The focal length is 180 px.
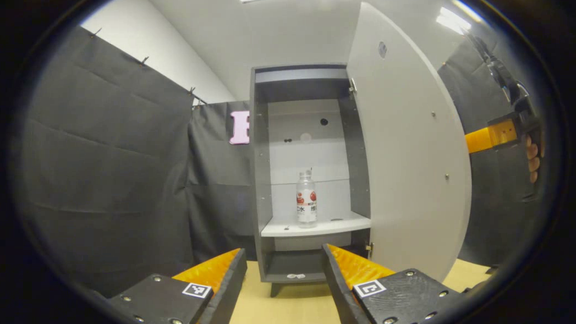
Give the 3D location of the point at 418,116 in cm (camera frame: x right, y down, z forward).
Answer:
(25.1, -9.3, 25.7)

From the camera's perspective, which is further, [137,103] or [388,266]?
[137,103]

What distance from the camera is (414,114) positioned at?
10.61 inches

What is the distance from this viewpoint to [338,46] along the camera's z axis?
1990 millimetres

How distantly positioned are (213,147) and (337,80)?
3.736 feet

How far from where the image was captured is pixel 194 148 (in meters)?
1.324

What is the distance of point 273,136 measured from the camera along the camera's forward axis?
0.878 m

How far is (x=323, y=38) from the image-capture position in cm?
183.6

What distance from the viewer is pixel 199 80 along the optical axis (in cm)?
208.4

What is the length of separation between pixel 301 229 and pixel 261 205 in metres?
0.163

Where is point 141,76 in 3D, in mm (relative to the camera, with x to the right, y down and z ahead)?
(-1031, -684, 768)

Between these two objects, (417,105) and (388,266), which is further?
(388,266)

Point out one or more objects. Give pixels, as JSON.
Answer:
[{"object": "light wooden table", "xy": [289, 319]}, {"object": "cabinet", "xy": [262, 176]}]

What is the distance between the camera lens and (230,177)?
4.253 feet

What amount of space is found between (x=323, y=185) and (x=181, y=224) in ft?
3.479

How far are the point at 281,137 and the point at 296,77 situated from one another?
0.358 m

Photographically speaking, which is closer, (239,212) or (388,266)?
(388,266)

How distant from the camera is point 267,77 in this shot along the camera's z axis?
61.8 centimetres
